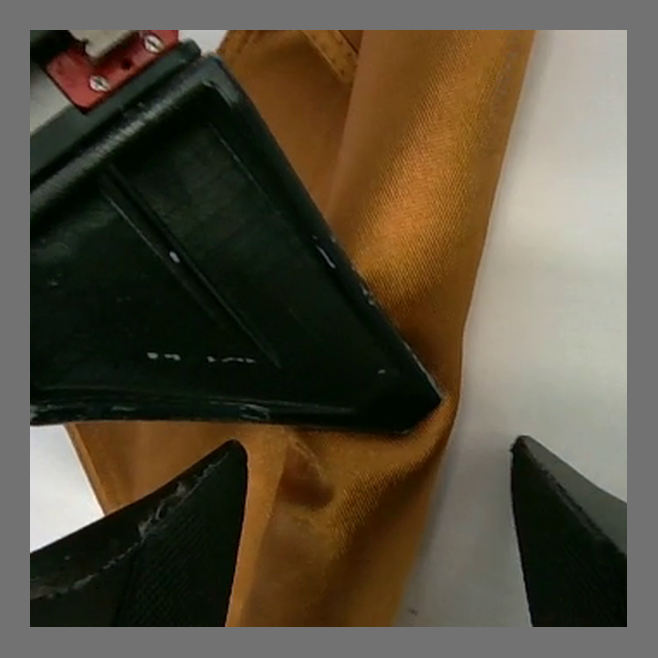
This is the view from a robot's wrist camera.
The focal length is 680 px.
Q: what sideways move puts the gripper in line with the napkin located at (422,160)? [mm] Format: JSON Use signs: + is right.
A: {"right_mm": 11}
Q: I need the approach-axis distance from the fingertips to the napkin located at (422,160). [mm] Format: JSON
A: {"result_mm": 51}
